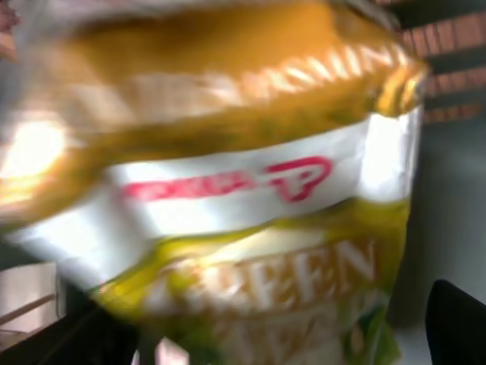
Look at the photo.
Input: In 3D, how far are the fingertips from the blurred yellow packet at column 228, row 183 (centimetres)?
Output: 6.3 cm.
